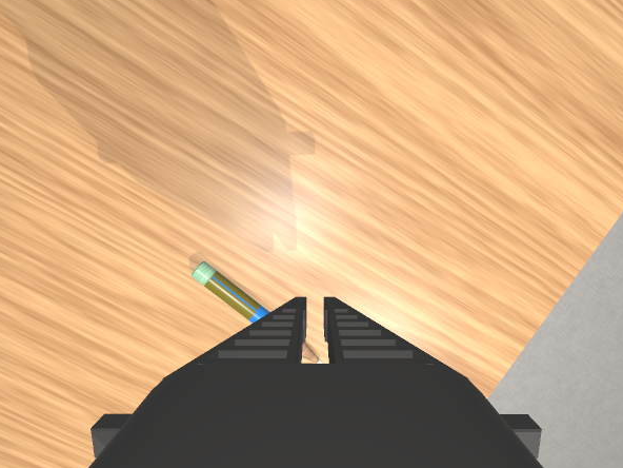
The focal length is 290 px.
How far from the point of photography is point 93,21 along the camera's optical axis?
179 mm

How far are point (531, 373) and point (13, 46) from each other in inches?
63.32

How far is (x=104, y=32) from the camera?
0.180m

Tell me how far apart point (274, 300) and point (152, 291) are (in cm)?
8.3

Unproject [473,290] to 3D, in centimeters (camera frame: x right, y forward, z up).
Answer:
(11.9, 21.5, -4.2)

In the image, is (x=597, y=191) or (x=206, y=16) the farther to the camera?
(x=597, y=191)

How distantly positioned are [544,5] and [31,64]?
32.5 centimetres

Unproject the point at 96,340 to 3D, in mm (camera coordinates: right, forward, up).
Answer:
(-149, 204, -74)

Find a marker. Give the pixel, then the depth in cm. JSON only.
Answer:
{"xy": [238, 299], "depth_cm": 19.3}

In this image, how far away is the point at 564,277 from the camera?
21.8cm

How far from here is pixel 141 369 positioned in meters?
0.208

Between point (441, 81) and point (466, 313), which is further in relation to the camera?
point (466, 313)

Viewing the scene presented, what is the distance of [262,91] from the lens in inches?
7.45

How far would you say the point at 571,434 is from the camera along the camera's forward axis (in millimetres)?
1221

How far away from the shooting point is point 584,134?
205 millimetres

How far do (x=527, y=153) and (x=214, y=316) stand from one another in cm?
24.7

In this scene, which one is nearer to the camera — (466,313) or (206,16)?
(206,16)

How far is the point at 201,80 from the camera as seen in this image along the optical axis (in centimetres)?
18.6
